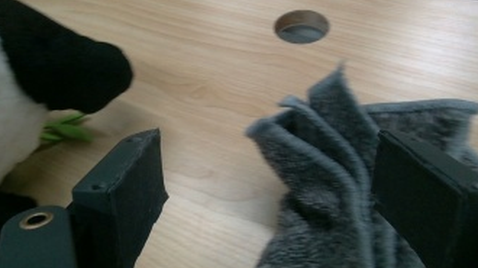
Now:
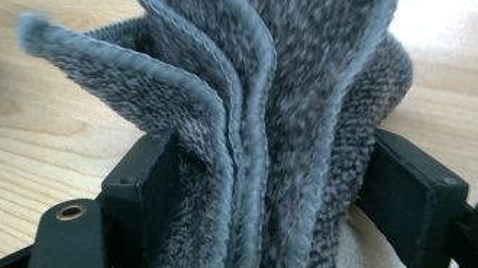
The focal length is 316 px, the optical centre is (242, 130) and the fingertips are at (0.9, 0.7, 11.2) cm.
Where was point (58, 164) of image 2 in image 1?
[193, 200]
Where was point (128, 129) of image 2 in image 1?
[248, 181]
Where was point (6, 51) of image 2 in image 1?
[139, 100]
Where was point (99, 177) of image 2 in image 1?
[227, 215]
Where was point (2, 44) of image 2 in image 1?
[135, 94]
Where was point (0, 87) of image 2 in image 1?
[137, 130]
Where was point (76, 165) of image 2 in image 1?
[207, 203]
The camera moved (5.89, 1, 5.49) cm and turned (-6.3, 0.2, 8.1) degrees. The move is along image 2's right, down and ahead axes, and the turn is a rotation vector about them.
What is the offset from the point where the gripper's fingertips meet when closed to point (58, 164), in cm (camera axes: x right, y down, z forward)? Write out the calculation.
Same point in image 1: (193, 200)
Lens distortion: small
Corrected for the turn = (193, 200) rotated by (6.3, -0.2, -8.1) degrees = (201, 171)
Disparity in x = 201 - 58 = 143 px
Pixels from centre = 201 - 242 = -41 px
Depth = (focal length * move right - pixels from centre * move ahead) / disparity = (316 * 5.89 - (-41) * 5.49) / 143 = (1861.24 - (-225.09)) / 143 = 2086.33 / 143 = 14.6 cm
Right of the camera = (x - centre x) * depth / focal length = (58 - 242) * 14.6 / 316 = -8.5 cm
Down from the camera = (y - centre y) * depth / focal length = (164 - 130) * 14.6 / 316 = 1.6 cm
From the fingertips = (right, down, depth) - fingertips = (-8.5, 1.6, 14.6) - (0.9, 0.7, 11.2) = (-9.4, 0.9, 3.4) cm
Between the fingers? no
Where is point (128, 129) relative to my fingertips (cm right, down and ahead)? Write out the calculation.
Same point in image 1: (248, 181)
Lens distortion: small
Corrected for the turn = (248, 181) rotated by (6.3, -0.2, -8.1) degrees = (251, 145)
Disparity in x = 251 - 128 = 123 px
Pixels from centre = 251 - 242 = 9 px
Depth = (focal length * move right - pixels from centre * move ahead) / disparity = (316 * 5.89 - 9 * 5.49) / 123 = (1861.24 - 49.41) / 123 = 1811.83 / 123 = 14.7 cm
Right of the camera = (x - centre x) * depth / focal length = (128 - 242) * 14.7 / 316 = -5.3 cm
Down from the camera = (y - centre y) * depth / focal length = (129 - 130) * 14.7 / 316 = 0.0 cm
From the fingertips = (right, down, depth) - fingertips = (-5.3, 0.0, 14.7) - (0.9, 0.7, 11.2) = (-6.2, -0.7, 3.5) cm
Between the fingers? no
